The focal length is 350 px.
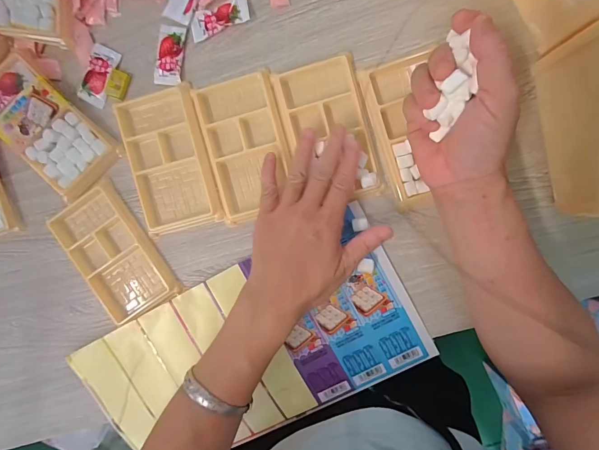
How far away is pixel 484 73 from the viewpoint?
232 mm

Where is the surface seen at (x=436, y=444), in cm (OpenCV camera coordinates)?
(13.5, 21.7, 34.7)

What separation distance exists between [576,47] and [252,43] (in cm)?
27.3

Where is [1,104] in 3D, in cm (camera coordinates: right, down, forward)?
(-29.2, -11.8, 35.2)

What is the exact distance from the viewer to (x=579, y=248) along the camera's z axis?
34.1cm

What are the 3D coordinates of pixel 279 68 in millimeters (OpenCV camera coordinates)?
(-19, -153, 349)

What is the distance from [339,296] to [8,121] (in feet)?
1.19

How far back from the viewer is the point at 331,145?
1.041 ft

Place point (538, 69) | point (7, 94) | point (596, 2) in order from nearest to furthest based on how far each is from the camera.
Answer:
point (596, 2)
point (538, 69)
point (7, 94)

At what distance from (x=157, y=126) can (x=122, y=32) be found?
102mm

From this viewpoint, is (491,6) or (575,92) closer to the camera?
(575,92)

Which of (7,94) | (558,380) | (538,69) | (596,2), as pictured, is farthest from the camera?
(7,94)

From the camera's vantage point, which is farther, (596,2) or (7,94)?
(7,94)

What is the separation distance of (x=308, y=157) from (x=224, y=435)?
245 mm

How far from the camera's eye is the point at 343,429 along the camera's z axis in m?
0.34

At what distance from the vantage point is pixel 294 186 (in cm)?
31.6

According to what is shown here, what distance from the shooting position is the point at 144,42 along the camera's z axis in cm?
36.2

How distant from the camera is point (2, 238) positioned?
0.37m

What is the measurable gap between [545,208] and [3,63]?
0.55 meters

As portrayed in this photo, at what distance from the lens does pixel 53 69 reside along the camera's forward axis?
1.193 feet

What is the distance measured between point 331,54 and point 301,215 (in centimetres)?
16.8

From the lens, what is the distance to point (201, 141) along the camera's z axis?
35.1 cm
